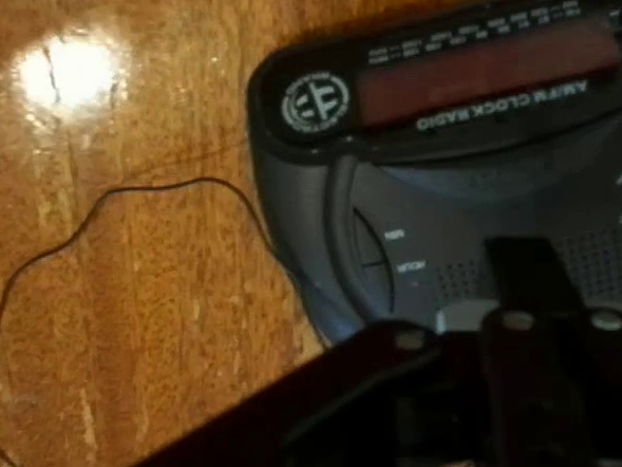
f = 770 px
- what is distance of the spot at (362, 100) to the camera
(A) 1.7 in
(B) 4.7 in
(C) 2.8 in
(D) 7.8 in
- (D)
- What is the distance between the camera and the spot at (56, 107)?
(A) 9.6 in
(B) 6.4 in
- (A)
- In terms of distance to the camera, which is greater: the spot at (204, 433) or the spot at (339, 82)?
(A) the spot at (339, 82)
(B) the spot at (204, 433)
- (A)
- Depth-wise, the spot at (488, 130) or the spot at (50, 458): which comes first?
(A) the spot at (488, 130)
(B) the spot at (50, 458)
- (A)
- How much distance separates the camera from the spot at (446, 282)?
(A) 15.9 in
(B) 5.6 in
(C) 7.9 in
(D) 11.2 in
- (C)
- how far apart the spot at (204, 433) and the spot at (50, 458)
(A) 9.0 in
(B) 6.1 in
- (A)
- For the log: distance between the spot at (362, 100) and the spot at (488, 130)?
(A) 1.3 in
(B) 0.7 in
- (A)
